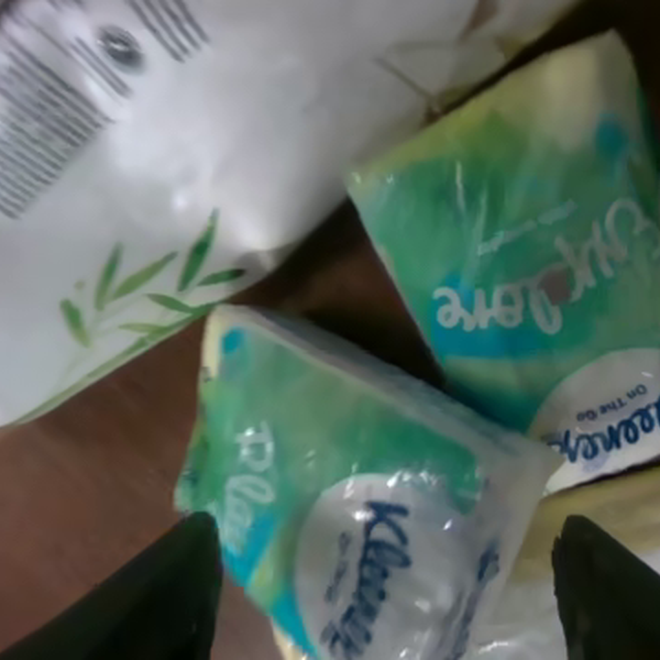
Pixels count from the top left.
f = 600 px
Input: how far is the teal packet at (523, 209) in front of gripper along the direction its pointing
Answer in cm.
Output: Approximately 2.5 centimetres.
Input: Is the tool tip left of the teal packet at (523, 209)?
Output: yes
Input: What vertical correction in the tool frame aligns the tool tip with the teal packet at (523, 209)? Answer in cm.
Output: Jog 4.8 centimetres up.
